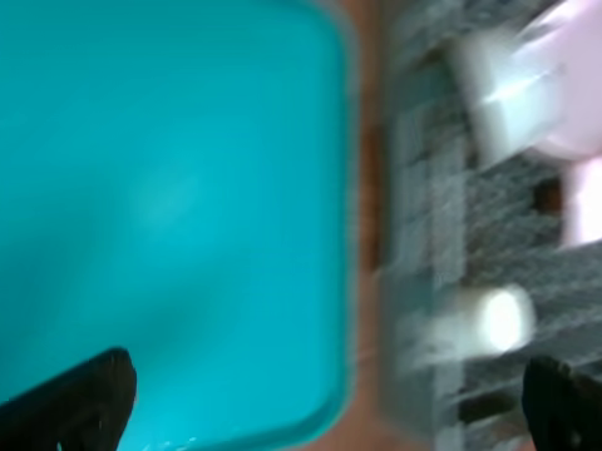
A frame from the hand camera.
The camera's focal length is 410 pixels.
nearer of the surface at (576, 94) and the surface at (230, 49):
The surface at (230, 49)
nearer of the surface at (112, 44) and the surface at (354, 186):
The surface at (112, 44)
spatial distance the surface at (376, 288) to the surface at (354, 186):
108mm
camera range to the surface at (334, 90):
407mm
